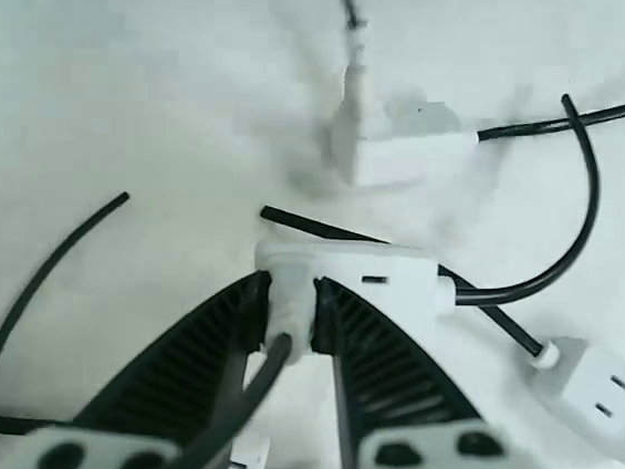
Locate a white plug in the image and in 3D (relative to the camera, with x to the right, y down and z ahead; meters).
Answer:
[290,311], at (-0.005, 0.019, 0.122)

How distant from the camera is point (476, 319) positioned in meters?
0.209

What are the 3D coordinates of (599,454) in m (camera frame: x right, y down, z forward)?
(0.115, 0.088, 0.209)

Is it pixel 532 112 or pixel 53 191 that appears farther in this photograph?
pixel 532 112

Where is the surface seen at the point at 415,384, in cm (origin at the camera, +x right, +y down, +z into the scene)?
(1.9, 2.7, 9.4)

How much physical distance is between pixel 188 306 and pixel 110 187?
5.5cm

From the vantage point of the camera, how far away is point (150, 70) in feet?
0.659

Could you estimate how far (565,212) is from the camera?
0.735ft

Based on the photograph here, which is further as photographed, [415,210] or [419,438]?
[415,210]

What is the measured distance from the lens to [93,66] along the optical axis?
198 mm

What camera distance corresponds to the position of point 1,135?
18.8 centimetres

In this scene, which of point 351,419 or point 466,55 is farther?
point 466,55

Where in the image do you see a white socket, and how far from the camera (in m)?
[381, 278], 0.148 m

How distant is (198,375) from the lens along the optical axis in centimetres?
9.5

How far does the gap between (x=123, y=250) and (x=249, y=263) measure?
0.048 m

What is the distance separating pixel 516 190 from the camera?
221 millimetres

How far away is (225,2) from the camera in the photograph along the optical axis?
0.211 metres

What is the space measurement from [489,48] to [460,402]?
19.0 cm
